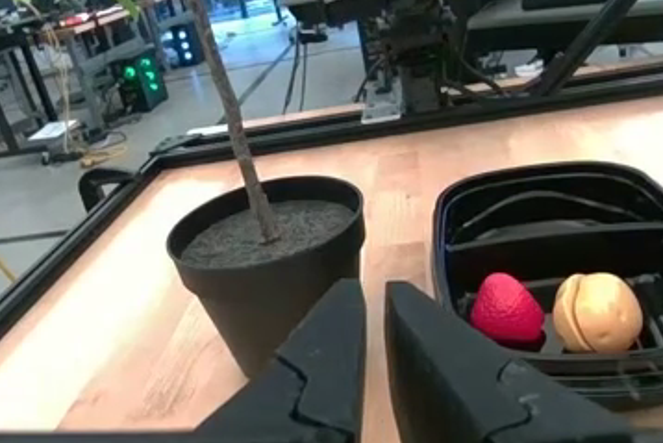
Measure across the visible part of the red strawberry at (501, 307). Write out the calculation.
Real size ~ 3.9 cm
Opposite edges: (478, 296), (541, 327)
Size in the image = sqrt((541 - 478)**2 + (327 - 296)**2) = 70 px
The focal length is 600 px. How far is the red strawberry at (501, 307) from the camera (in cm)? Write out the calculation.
Distance = focal length * real size / size in the image = 600 * 3.9 / 70 = 33.4 cm
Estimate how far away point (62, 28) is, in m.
4.201
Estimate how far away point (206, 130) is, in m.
0.894
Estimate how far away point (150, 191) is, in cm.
76.3
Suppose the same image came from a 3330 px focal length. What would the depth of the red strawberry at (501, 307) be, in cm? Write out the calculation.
Distance = focal length * real size / size in the image = 3330 * 3.9 / 70 = 185.5 cm
